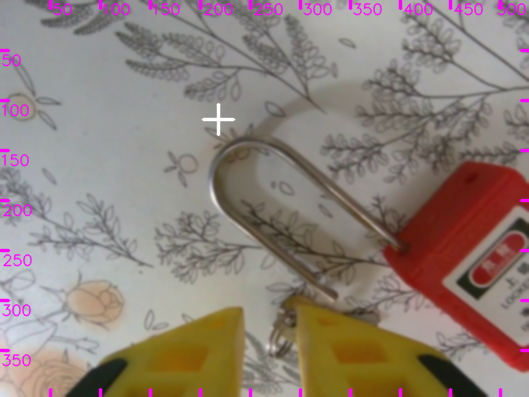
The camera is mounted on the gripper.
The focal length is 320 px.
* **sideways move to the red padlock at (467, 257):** Right 5.0 centimeters
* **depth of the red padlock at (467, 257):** 8.2 centimeters
